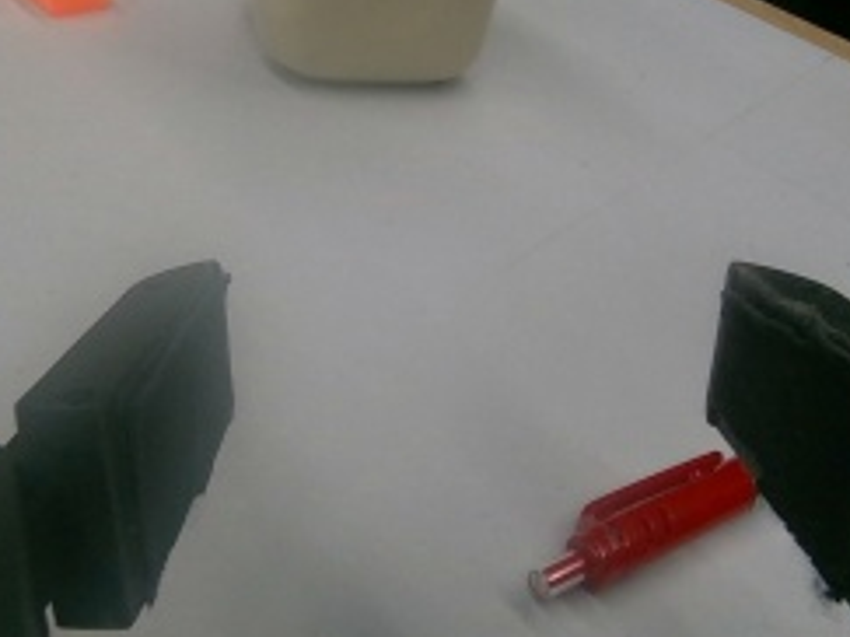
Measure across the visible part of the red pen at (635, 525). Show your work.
Actual span ≈ 1.4 cm
Edge pixels: (618, 492), (653, 557)
Apparent span = √((653 - 618)² + (557 - 492)²) = 74 px
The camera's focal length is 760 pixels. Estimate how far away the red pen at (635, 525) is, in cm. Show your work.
Distance from the camera = focal length × actual span / apparent span = 760 × 1.4 / 74 = 14.4 cm
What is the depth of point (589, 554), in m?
0.143
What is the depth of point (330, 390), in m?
0.171
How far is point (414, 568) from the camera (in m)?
0.144
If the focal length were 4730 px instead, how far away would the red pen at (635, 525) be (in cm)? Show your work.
Distance from the camera = focal length × actual span / apparent span = 4730 × 1.4 / 74 = 89.5 cm
